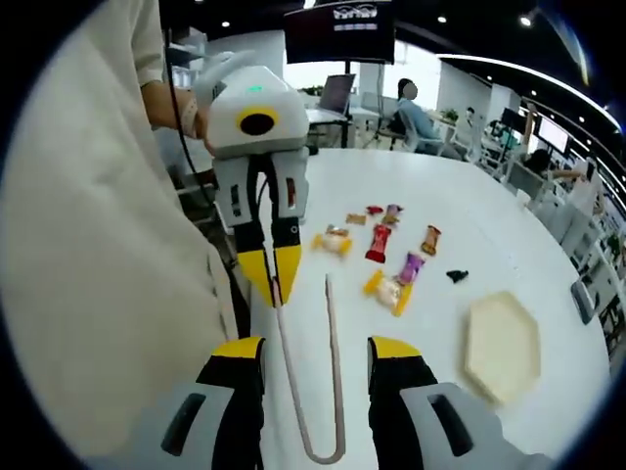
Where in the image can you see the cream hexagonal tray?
(503, 343)

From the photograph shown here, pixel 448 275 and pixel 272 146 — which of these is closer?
pixel 272 146

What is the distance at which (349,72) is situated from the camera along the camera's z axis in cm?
79.8

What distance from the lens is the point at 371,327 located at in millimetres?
265

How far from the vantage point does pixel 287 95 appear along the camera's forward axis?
10.2cm

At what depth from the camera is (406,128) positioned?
1.862m

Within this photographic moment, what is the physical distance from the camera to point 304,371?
0.219 meters

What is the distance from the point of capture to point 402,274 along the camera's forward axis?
1.041 feet

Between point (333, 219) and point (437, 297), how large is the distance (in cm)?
26.1

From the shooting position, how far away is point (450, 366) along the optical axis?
0.208 meters

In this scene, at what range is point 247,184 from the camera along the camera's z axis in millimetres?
157

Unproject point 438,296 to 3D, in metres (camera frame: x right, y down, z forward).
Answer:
(0.206, 0.090, 0.299)

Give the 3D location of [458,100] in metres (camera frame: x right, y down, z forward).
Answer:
(3.610, -3.630, 3.407)

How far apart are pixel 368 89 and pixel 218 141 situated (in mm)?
4990

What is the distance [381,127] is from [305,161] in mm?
2884

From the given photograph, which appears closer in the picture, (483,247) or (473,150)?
(483,247)

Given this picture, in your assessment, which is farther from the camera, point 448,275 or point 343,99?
point 343,99

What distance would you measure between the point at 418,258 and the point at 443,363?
192 millimetres
